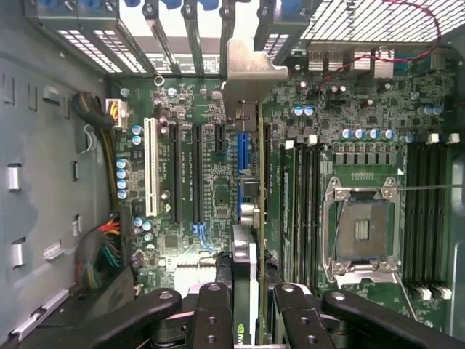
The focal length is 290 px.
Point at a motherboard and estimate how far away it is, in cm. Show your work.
Location: (356, 145)
Edges: (118, 184), (446, 199)
Size in pixels = sqrt((446 - 118)^2 + (199 - 184)^2) = 328 px
True size ≈ 31.2 cm
Depth = focal length * true size / size in pixels = 290 * 31.2 / 328 = 27.6 cm
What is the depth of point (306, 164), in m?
0.27
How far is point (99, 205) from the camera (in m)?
0.24
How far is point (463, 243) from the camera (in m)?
0.27
